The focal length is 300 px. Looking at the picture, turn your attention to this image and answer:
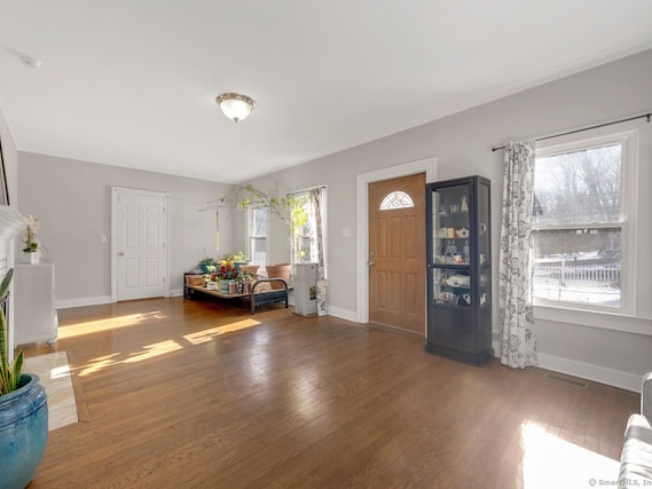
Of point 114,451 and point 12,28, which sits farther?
point 12,28

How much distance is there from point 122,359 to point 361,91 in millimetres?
3596

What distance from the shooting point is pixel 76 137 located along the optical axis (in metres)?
4.22

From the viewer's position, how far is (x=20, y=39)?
85.4 inches

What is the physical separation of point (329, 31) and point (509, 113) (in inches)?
79.5

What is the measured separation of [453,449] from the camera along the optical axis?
175 centimetres

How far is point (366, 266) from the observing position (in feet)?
14.5

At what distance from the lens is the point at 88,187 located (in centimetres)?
542

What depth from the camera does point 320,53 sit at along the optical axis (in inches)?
93.5

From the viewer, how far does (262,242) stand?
22.0 feet

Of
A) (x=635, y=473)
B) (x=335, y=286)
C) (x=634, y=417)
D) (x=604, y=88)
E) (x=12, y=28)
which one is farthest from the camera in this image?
(x=335, y=286)

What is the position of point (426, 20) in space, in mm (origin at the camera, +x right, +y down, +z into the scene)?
(681, -1524, 2062)

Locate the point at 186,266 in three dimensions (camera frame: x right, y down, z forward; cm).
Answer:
(-315, 50, 666)

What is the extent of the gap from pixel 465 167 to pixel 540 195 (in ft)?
2.49

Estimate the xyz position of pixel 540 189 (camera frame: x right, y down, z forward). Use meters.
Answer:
(2.04, -0.52, 2.92)

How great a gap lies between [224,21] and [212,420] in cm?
269

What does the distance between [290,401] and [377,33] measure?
2768 mm

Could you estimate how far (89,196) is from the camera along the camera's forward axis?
17.8 feet

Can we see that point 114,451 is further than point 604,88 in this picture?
No

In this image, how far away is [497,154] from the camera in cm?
310

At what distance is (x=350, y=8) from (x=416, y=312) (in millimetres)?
3258

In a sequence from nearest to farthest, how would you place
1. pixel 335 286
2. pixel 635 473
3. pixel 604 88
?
1. pixel 635 473
2. pixel 604 88
3. pixel 335 286
